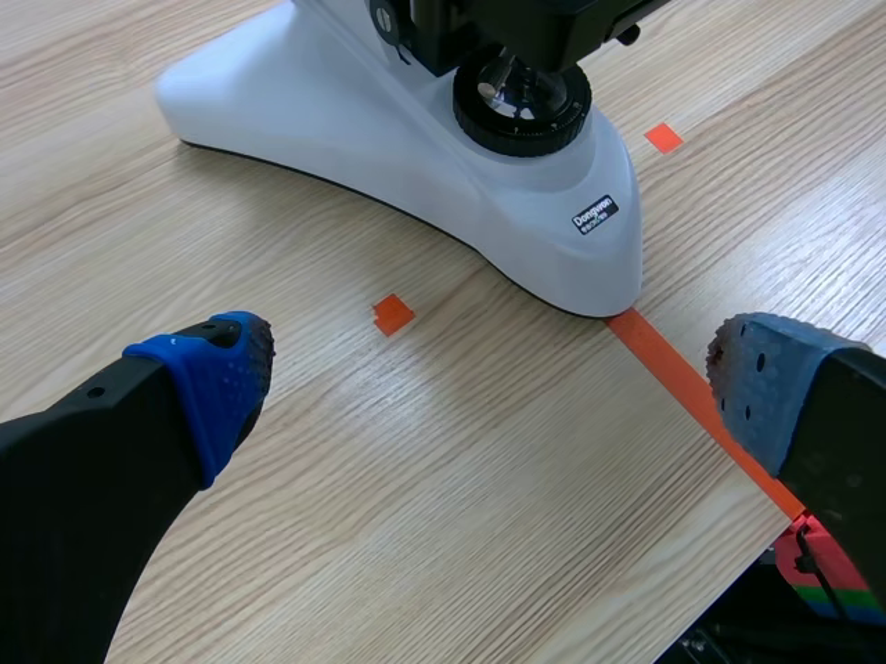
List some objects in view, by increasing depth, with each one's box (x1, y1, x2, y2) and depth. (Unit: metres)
white microscope: [158, 0, 667, 317]; 0.239 m
orange tape: [608, 308, 804, 519]; 0.290 m
orange tape: [374, 293, 415, 336]; 0.296 m
orange tape: [645, 123, 684, 154]; 0.349 m

